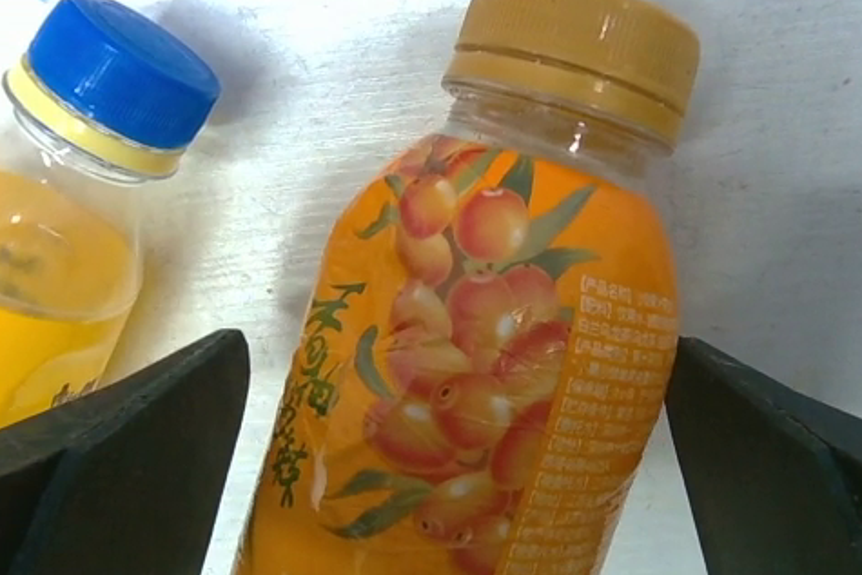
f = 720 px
If a printer prints this photo starting from its top edge, which of the blue cap near (100, 55) or the yellow-labelled bottle near (470, 403) gets printed first?
the blue cap
From the camera's view, which side of the yellow-labelled bottle near (470, 403) faces away from the blue cap near (100, 55), right or left, so a sideways reach there won't hit the blue cap near (100, 55)?
right
To keep a napkin apart from the blue cap near (100, 55), which side of the photo, left or right, should it be placed on?
right
